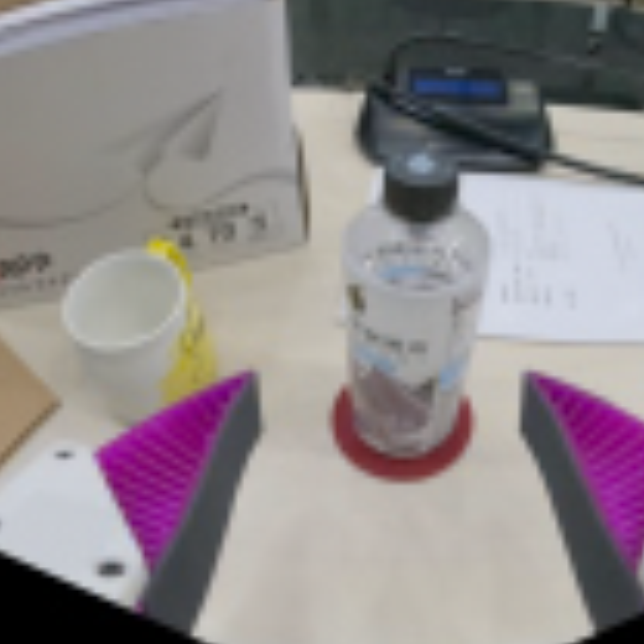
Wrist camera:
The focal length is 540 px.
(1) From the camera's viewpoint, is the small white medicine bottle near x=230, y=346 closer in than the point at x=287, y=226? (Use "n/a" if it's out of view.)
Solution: n/a
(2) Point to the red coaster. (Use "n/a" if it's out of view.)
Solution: x=405, y=467
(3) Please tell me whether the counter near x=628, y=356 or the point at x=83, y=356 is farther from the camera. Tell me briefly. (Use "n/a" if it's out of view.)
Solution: The counter near x=628, y=356.
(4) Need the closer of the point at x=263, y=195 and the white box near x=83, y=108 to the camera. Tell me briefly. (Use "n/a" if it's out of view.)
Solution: The white box near x=83, y=108 is closest.
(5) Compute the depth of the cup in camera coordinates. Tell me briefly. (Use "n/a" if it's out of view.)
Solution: I'd say 370 millimeters.
